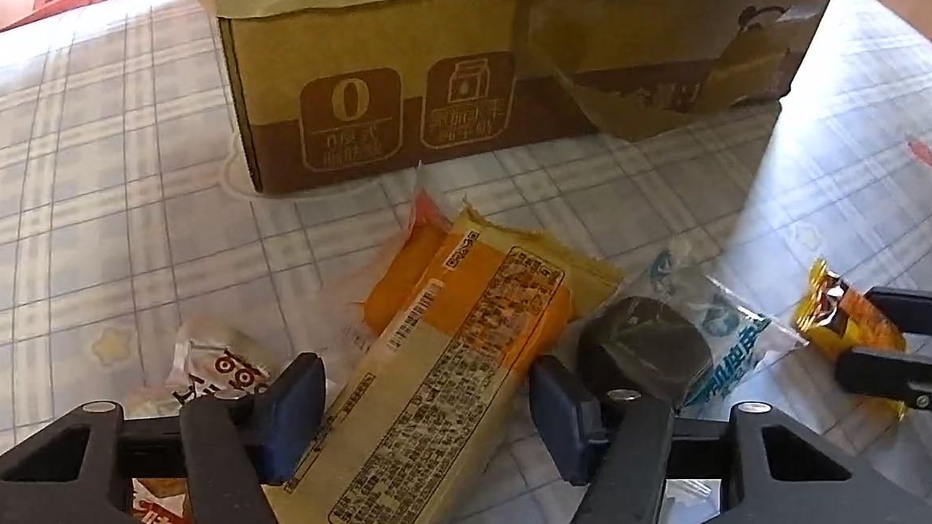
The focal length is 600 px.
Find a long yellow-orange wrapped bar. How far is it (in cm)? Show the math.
Position in the image: (456, 383)
Opposite edges: (366, 354), (499, 441)
Size in the image = √((499 − 366)² + (441 − 354)²) = 159 px
Physical size ≈ 4.2 cm
Distance = focal length × physical size ÷ size in the image = 600 × 4.2 ÷ 159 = 15.8 cm
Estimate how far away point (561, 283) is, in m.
0.174
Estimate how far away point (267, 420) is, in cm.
10.1
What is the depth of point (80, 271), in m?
0.203
